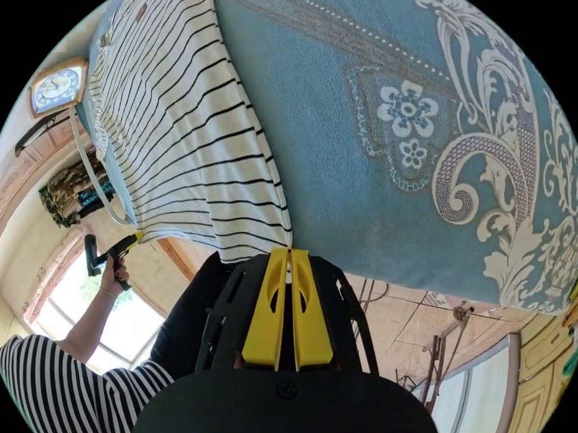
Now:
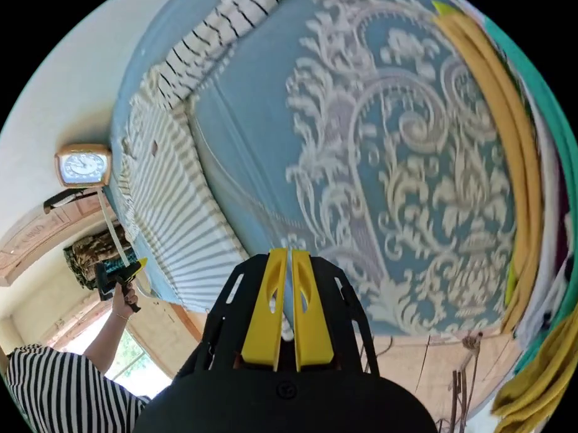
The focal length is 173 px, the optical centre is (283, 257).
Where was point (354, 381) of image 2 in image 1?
on the gripper
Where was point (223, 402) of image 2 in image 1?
on the gripper
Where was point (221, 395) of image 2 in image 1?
on the gripper
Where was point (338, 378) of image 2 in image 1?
on the gripper
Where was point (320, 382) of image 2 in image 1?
on the gripper
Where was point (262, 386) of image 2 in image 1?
on the gripper
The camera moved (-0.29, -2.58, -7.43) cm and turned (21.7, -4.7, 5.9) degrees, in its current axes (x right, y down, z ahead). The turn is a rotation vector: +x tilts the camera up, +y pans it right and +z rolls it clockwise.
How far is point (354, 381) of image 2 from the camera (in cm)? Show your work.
In image 1: it moves with the camera, so can't triangulate
Estimated depth: about 4.6 cm
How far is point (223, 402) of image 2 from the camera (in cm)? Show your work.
In image 1: it moves with the camera, so can't triangulate
Estimated depth: about 4.0 cm
